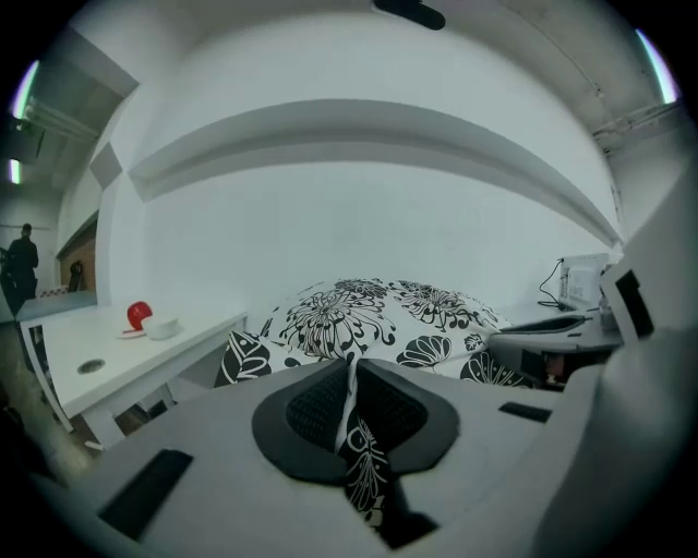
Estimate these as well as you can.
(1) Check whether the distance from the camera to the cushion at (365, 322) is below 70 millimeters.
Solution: no
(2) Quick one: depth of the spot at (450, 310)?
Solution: 158 millimeters
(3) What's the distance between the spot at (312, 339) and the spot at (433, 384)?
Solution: 86 millimeters
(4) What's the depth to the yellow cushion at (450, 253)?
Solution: no yellow cushion visible
